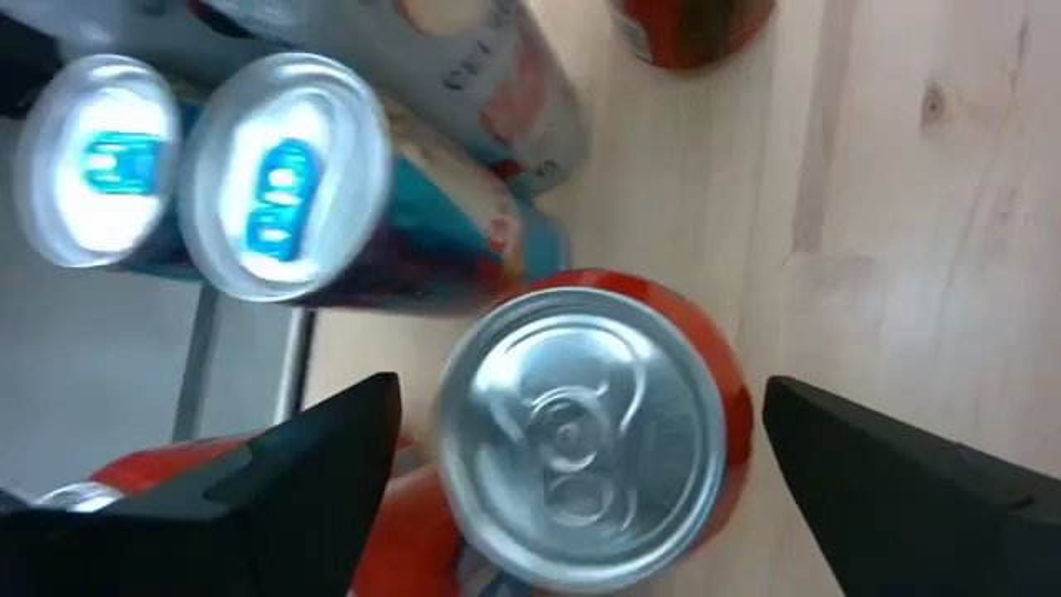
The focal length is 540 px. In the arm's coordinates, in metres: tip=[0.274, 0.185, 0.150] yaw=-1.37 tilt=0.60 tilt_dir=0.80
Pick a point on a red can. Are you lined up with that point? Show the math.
Red can: pixel (579, 435)
Spot straight below the gripper: (584, 397)
Gap right in the picture ≈ 0.003 m
Gap up in the picture ≈ -0.006 m
Picture right, in the arm's axes = (cos(yaw), sin(yaw)) = (cos(-1.37), sin(-1.37)) = (0.199, -0.980)
Picture up, in the arm's axes = (-sin(yaw), cos(yaw)) = (0.980, 0.199)
Move = gap right · picture right + gap up · picture up = 0.003 · (0.199, -0.980) + (-0.006) · (0.980, 0.199) = (-0.005, -0.004) m
Goal = tip + move = (0.274, 0.185) + (-0.005, -0.004) = (0.269, 0.181) m
Length of the move = √((-0.005)² + (-0.004)²) = 0.006 m
Lined up (within 0.02 m)? 0.006 < 0.02, so yes
